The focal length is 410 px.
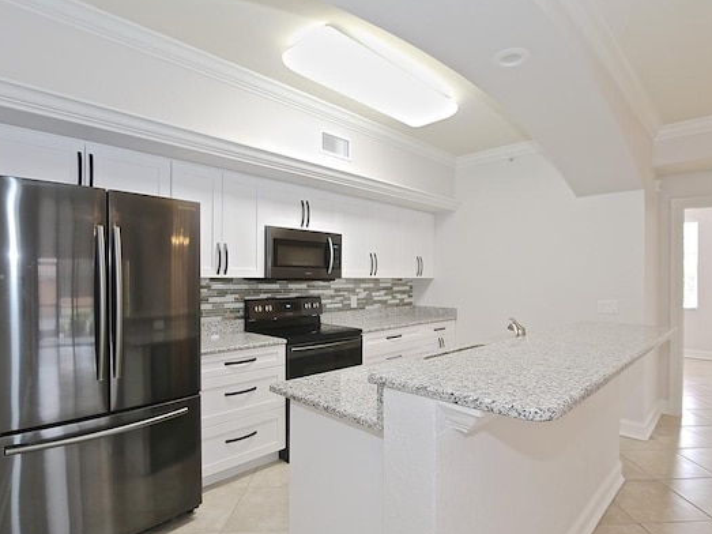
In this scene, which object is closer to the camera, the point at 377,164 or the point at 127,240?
the point at 127,240

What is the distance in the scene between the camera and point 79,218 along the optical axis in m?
1.92

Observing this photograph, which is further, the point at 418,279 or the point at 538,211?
the point at 418,279

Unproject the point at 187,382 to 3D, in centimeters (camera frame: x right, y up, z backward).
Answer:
(-91, -63, -229)

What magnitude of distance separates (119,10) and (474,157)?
3.29m

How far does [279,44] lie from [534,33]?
1.38m

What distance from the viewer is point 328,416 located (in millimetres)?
1433

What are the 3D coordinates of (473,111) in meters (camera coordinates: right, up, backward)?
(0.93, 1.22, -3.19)

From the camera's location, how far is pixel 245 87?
110 inches

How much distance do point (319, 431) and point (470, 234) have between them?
340 centimetres

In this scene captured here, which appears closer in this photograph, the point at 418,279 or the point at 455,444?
the point at 455,444

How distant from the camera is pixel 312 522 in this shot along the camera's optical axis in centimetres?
149

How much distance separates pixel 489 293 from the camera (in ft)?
13.9

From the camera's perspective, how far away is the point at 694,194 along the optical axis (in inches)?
145

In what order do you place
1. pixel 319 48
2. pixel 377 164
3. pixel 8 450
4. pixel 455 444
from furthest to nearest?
pixel 377 164
pixel 319 48
pixel 8 450
pixel 455 444

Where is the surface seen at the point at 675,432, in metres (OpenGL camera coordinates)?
(2.82, -1.46, -3.43)

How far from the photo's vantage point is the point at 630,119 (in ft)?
9.43

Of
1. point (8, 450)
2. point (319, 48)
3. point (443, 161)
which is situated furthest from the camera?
point (443, 161)

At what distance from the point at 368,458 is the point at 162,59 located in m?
2.40

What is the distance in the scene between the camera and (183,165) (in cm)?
273

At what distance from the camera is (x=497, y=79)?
2.14 m

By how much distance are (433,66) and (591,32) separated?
33.6 inches

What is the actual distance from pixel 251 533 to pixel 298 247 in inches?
75.8
